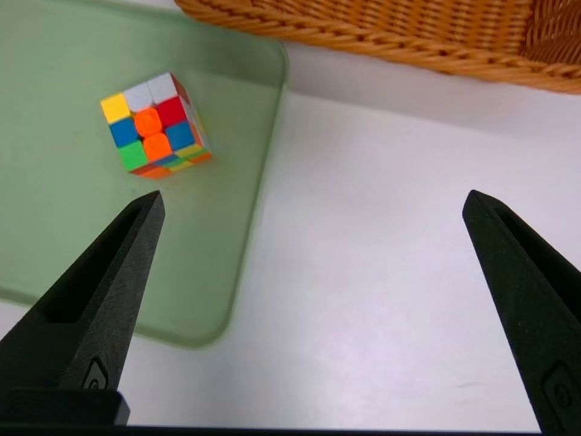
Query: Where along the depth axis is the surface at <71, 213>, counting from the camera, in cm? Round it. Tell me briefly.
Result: The camera is 33 cm from the surface at <71, 213>.
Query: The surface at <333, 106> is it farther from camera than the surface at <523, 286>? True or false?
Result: true
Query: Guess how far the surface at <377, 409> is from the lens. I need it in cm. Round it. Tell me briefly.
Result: The depth is 32 cm.
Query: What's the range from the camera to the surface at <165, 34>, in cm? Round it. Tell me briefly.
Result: It's 33 cm away.
